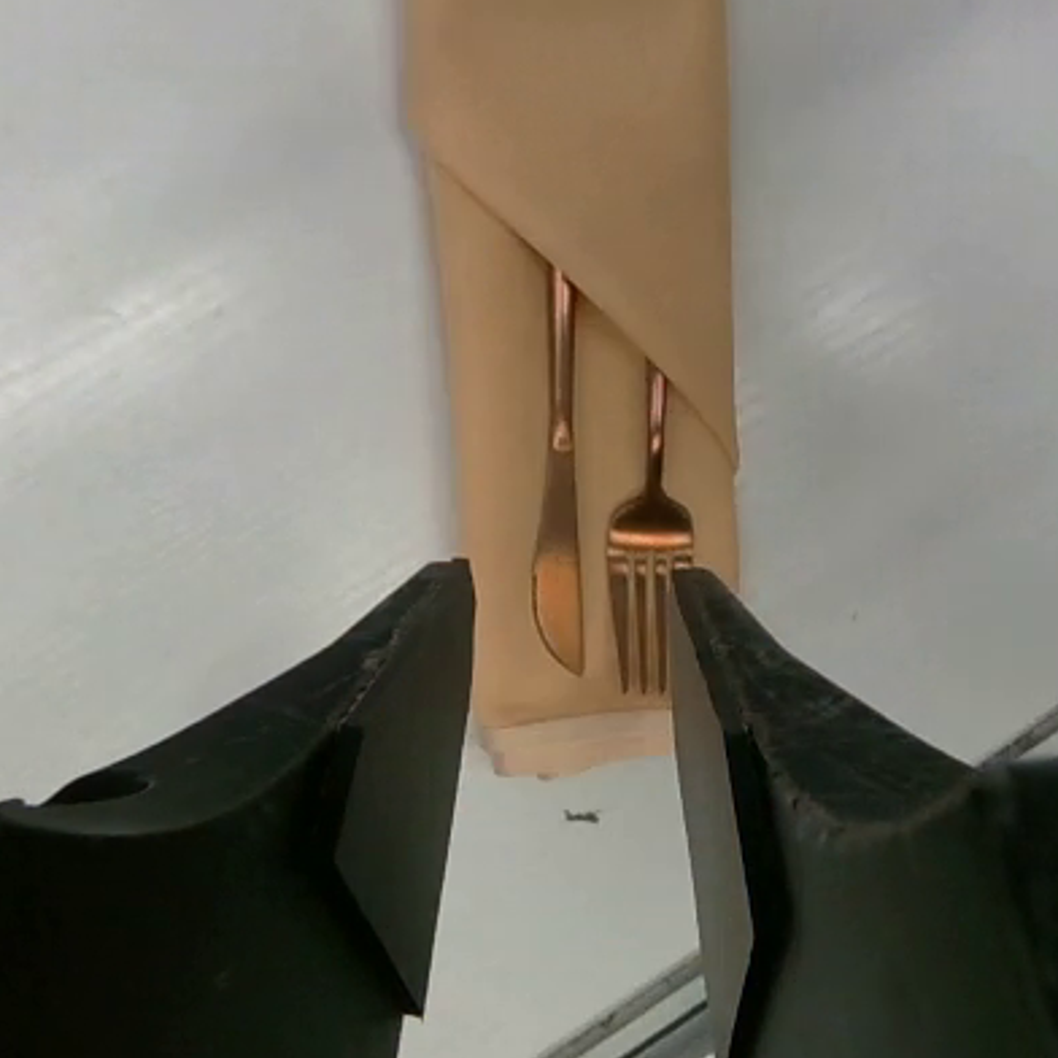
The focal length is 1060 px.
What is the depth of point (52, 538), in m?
0.29
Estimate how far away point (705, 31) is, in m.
0.29
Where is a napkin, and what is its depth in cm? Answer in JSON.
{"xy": [562, 28], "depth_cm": 27.7}
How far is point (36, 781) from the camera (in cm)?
30.7
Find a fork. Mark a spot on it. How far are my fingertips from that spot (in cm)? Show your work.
Where the fingertips would meet: at (567, 584), depth ≈ 14.9 cm
Fork: at (646, 527), depth ≈ 31.6 cm
Ahead = object depth − fingertip depth = 31.6 − 14.9 = 16.7 cm
Right of the fingertips ≈ 1.7 cm
Down from the fingertips ≈ 0.1 cm
Straight-line distance = √(ahead² + right² + down²) = √(16.7² + 1.7² + 0.1²) = 16.8 cm
